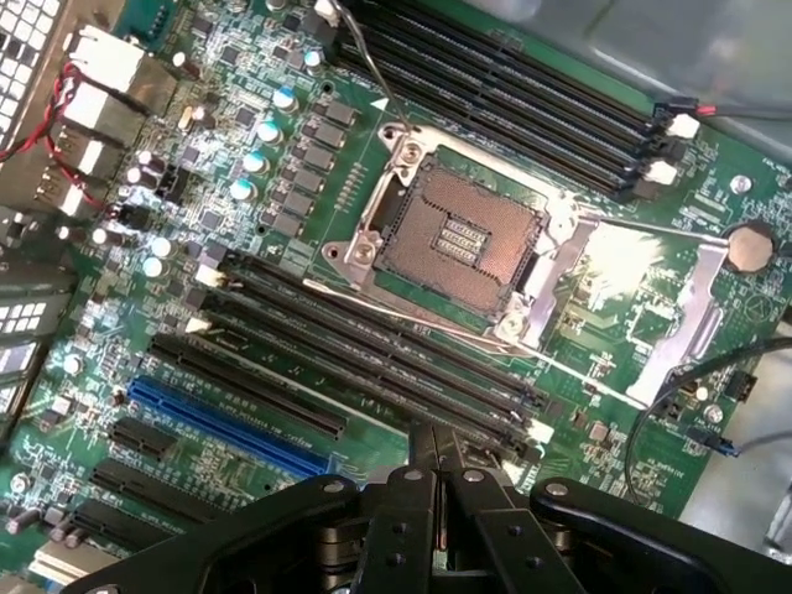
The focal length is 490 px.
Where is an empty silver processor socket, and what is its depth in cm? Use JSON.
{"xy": [457, 229], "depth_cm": 21.0}
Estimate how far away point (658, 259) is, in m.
0.210
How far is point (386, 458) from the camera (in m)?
0.216
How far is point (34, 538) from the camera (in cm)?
21.7
